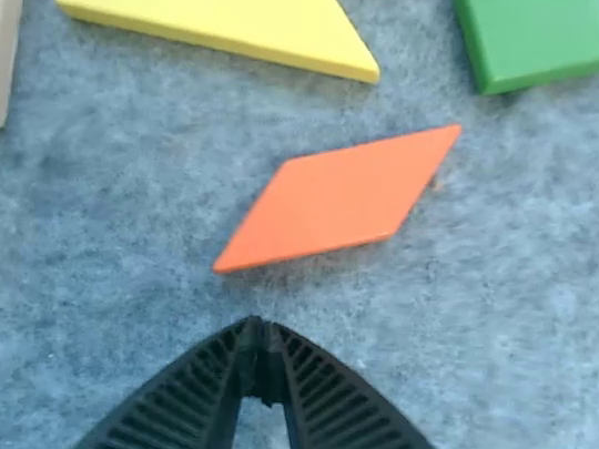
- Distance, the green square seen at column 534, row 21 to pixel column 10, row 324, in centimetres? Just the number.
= 16.3
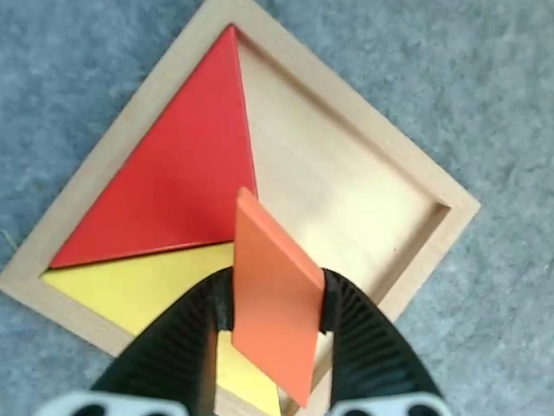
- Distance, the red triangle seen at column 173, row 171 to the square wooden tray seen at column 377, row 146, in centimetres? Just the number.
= 7.2
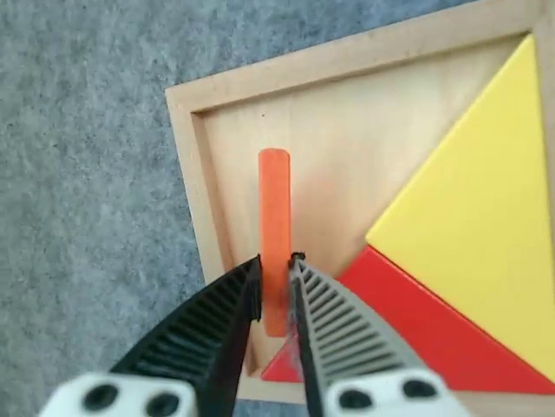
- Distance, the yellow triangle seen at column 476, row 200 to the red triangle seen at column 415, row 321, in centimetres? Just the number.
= 4.2
